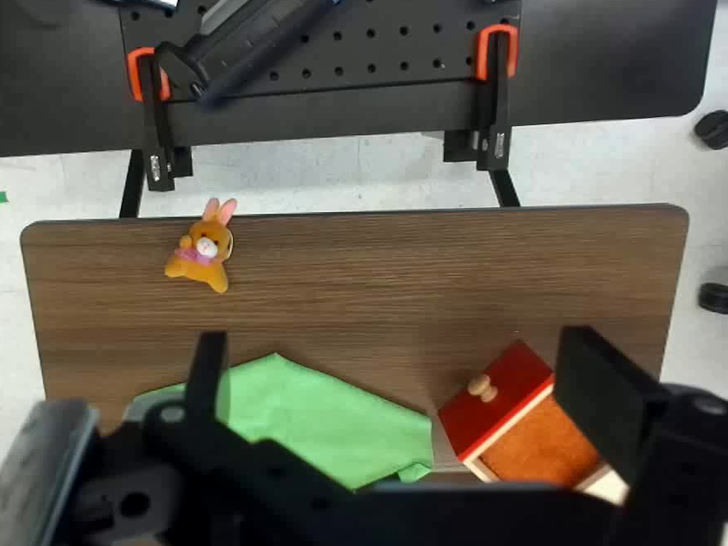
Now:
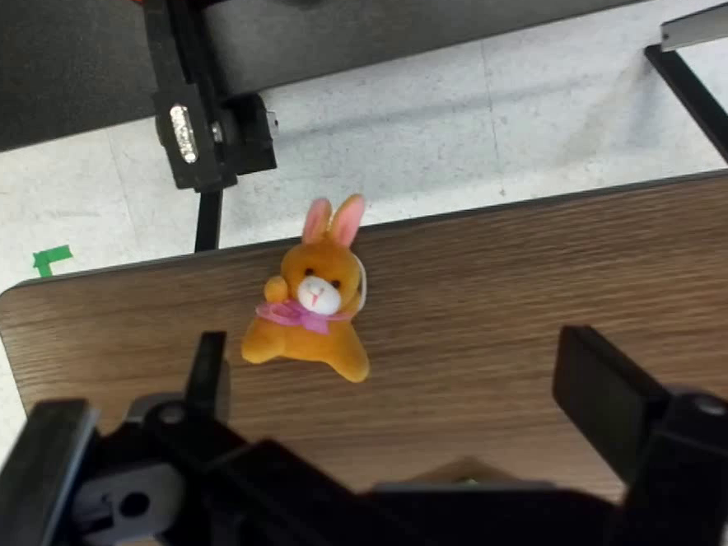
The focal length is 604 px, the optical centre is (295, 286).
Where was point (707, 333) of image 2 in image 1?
[400, 289]
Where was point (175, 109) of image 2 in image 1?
[152, 157]
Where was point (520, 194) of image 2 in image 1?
[371, 199]
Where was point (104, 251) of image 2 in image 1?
[36, 201]
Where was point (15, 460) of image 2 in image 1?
on the gripper
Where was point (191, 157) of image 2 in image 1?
[157, 178]
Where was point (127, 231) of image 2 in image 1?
[59, 186]
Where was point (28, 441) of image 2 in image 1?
on the gripper
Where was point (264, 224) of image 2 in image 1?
[177, 196]
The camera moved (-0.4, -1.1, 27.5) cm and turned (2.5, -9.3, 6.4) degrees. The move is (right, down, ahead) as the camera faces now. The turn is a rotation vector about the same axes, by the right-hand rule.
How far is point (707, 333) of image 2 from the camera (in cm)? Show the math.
Match in image 1: (400, 289)
Lens distortion: small
Corrected for the turn = (400, 289) rotated by (-2.5, 9.3, -6.4) degrees = (506, 298)
Parallax in x = 506 - 707 = -201 px
Pixels from centre = 506 - 295 = 211 px
Depth = (focal length * move right - pixels from centre * move ahead) / parallax = (604 * (-0.4) - 211 * 27.5) / (-201) = (-241.6 - 5802.5) / (-201) = -6044.1 / (-201) = 30.1 cm
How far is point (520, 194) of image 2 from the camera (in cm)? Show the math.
Match in image 1: (371, 199)
Lens distortion: small
Corrected for the turn = (371, 199) rotated by (-2.5, 9.3, -6.4) degrees = (463, 210)
Parallax in x = 463 - 520 = -57 px
Pixels from centre = 463 - 295 = 168 px
Depth = (focal length * move right - pixels from centre * move ahead) / parallax = (604 * (-0.4) - 168 * 27.5) / (-57) = (-241.6 - 4620) / (-57) = -4861.6 / (-57) = 85.3 cm
